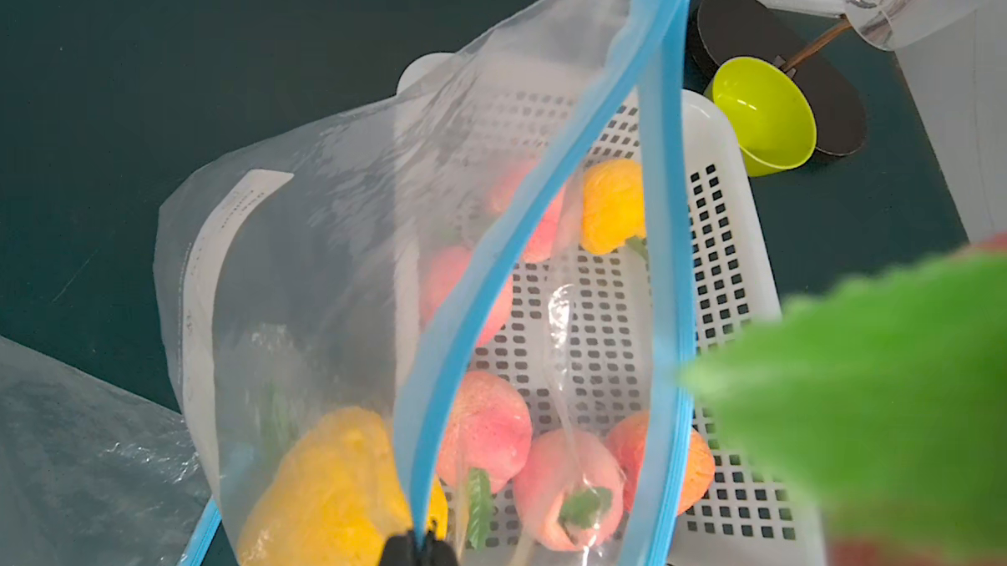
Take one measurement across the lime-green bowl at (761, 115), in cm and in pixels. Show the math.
Physical size ≈ 11.3 cm
Edges: (737, 58), (793, 168)
Apparent size = √((793 - 737)² + (168 - 58)²) = 123 px
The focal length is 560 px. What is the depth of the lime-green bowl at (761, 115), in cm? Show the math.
Depth = focal length · physical size / apparent size = 560 · 11.3 / 123 = 51.4 cm
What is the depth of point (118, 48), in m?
0.44
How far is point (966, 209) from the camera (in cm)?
67.1
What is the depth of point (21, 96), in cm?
40.7
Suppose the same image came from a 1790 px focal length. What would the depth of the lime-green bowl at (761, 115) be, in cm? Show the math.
Depth = focal length · physical size / apparent size = 1790 · 11.3 / 123 = 164.4 cm
